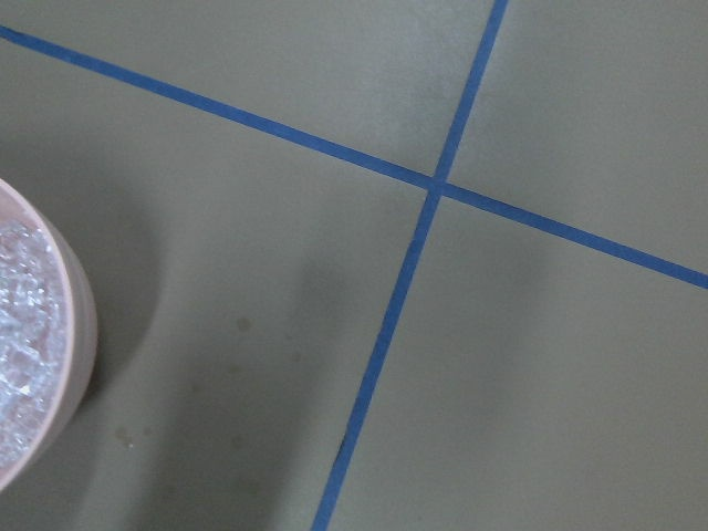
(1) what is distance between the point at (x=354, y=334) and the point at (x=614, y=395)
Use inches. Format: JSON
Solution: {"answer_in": 7.4}
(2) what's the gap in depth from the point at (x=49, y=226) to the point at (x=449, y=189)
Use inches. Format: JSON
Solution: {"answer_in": 4.0}
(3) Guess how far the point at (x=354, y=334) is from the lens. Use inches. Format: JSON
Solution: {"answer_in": 14.1}
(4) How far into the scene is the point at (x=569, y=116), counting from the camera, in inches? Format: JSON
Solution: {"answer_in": 15.2}
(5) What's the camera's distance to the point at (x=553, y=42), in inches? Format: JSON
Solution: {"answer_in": 15.5}
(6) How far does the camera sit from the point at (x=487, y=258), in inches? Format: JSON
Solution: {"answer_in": 14.5}
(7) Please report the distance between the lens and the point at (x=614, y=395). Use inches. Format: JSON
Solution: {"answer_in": 14.1}
